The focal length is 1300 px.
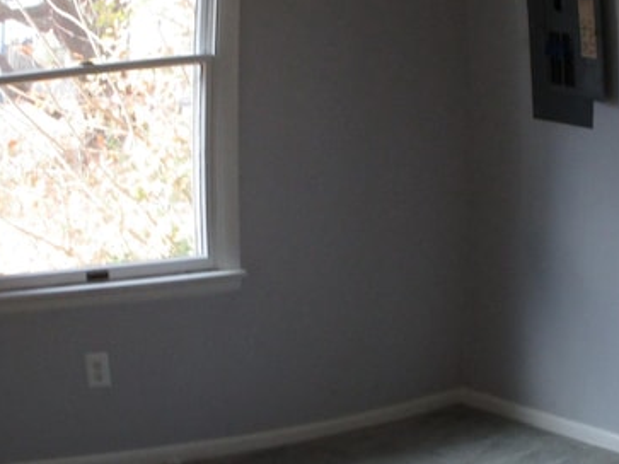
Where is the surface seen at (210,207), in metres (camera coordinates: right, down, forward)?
(-0.36, -0.09, 4.71)

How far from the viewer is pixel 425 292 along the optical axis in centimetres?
517

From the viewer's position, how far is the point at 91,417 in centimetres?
461

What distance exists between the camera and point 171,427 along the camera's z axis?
473cm

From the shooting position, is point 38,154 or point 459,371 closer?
point 38,154

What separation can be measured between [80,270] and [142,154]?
0.46m

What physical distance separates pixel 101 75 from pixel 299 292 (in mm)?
1104

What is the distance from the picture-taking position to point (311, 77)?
15.7ft

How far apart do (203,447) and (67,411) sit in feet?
1.73

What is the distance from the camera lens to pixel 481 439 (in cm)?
493

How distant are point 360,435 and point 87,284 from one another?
1.22 m

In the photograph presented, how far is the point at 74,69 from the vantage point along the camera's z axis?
440 centimetres

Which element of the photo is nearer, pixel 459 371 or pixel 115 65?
pixel 115 65

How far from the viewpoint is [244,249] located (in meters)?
4.75

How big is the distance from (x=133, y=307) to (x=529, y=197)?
61.2 inches

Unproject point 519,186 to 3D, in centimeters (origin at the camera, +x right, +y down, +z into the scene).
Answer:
(81, -17, 499)

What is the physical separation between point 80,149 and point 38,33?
1.39 feet

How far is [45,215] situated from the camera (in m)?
4.51

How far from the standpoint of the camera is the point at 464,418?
5.16 metres

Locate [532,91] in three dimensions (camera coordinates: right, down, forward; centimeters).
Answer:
(83, -53, 484)
